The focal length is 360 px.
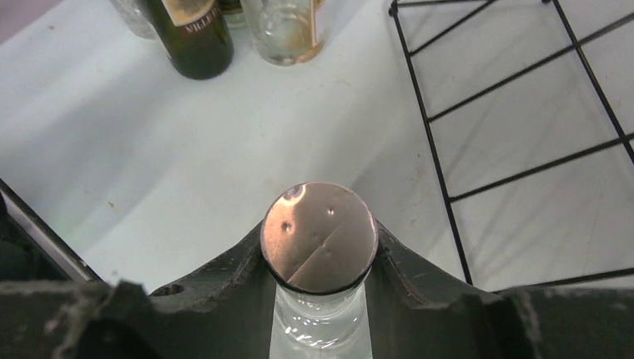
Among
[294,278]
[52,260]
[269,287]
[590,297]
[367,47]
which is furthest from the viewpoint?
[367,47]

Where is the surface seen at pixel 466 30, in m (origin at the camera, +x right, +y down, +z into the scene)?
(0.179, -0.179, 0.427)

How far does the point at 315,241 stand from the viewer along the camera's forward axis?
103 mm

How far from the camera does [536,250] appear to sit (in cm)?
32.2

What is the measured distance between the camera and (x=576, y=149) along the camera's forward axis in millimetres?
360

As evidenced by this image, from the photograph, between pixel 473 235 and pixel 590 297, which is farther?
pixel 473 235

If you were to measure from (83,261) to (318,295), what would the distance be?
32.4 centimetres

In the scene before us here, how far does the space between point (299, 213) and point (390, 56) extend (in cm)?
35.6

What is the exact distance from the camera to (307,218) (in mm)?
106

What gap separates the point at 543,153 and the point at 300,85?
264 millimetres

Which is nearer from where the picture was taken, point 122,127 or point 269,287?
point 269,287

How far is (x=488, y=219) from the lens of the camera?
0.335m

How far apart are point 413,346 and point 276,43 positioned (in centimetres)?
37.4

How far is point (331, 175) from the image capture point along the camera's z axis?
35.8 cm

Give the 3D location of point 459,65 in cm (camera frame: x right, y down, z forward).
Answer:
(16.2, -13.0, 40.7)

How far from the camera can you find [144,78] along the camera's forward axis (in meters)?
0.414

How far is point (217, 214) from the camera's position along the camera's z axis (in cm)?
34.7

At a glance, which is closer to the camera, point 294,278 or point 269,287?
point 294,278

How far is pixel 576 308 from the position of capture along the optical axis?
0.032 m

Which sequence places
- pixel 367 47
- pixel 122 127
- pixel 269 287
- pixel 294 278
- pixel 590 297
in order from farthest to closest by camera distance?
pixel 367 47 → pixel 122 127 → pixel 269 287 → pixel 294 278 → pixel 590 297

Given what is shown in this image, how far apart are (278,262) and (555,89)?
0.417 metres

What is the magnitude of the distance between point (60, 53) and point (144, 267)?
29.6 cm

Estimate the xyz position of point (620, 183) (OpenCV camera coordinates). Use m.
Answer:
(0.298, 0.004, 0.345)
